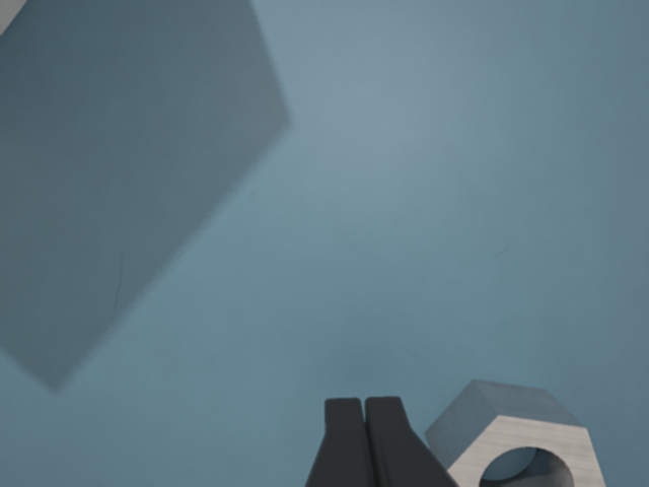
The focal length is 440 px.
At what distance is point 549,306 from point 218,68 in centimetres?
11.4

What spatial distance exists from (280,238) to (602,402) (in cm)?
10.7

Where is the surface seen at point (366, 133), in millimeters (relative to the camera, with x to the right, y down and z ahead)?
(12, -30, 120)

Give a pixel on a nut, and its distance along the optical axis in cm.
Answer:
(509, 425), 11.0 cm

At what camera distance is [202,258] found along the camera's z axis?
0.126 meters

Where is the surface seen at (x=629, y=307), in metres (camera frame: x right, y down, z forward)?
(0.087, 0.018, 0.126)

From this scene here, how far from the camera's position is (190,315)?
0.128 m

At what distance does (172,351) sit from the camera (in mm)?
130

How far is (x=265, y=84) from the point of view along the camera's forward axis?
0.118 meters

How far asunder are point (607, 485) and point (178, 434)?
132 mm

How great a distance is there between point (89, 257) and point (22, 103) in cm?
4.5

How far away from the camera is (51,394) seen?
13.2 cm

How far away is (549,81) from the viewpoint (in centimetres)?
11.7

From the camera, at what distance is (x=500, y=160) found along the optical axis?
0.120 metres

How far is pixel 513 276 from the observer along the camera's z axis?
12.5cm
